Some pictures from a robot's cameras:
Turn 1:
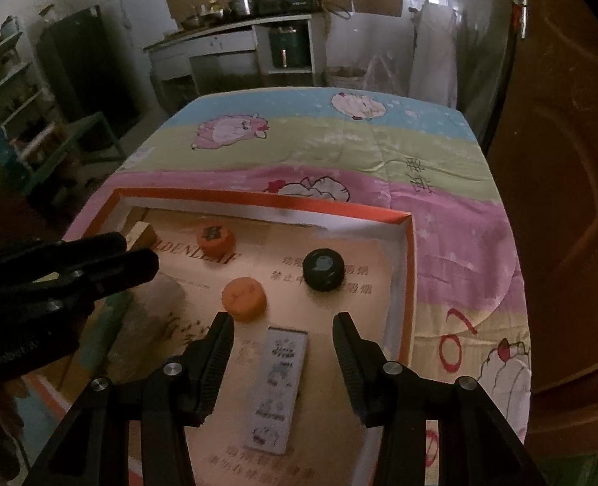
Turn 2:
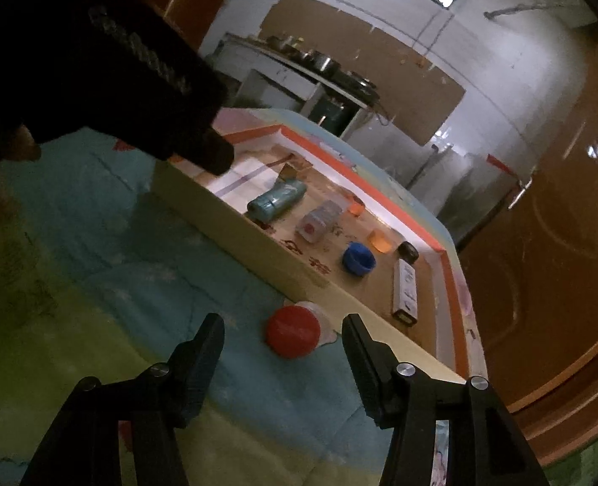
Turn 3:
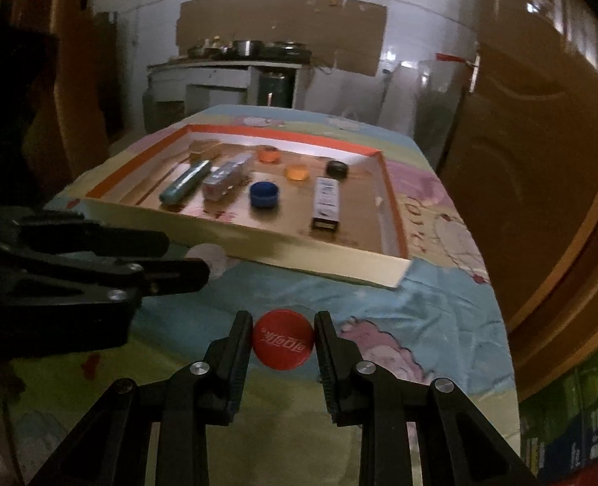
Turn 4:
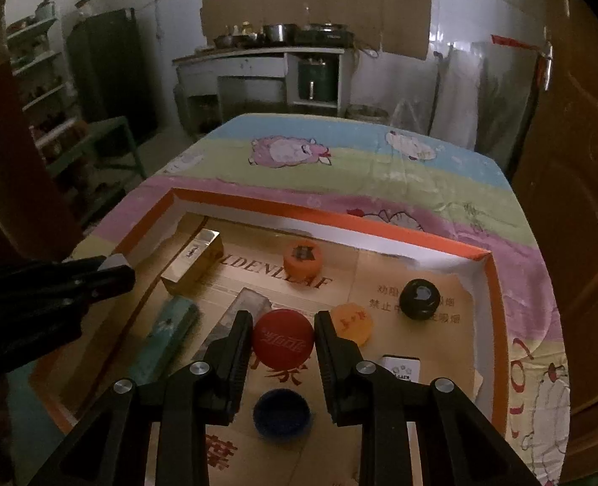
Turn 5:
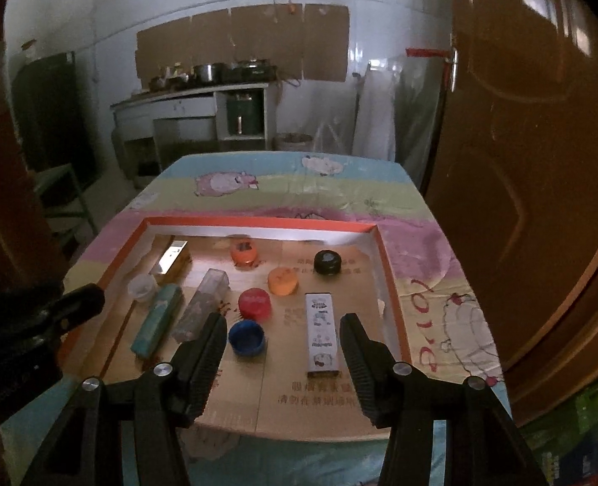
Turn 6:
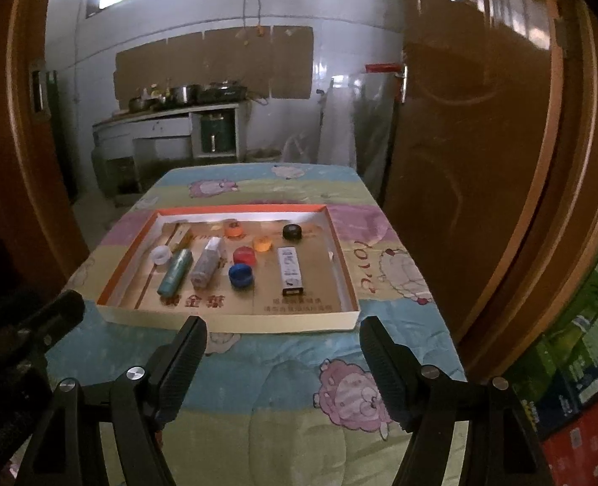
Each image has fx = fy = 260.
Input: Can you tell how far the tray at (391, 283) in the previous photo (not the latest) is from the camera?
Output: 23.4 centimetres.
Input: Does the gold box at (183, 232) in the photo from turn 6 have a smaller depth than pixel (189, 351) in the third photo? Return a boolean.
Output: False
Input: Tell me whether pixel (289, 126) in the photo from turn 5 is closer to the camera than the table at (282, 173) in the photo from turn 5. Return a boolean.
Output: False
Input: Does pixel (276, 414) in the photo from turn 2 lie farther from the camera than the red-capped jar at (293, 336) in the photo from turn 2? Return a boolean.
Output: False
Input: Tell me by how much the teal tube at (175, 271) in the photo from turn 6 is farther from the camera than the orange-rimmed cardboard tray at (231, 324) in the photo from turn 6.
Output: 6.4 centimetres.
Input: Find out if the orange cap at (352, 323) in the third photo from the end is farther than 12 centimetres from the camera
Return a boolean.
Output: True
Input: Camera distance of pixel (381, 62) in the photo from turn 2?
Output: 165.1 centimetres.
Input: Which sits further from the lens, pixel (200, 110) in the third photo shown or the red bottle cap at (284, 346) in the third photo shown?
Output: Pixel (200, 110) in the third photo shown.
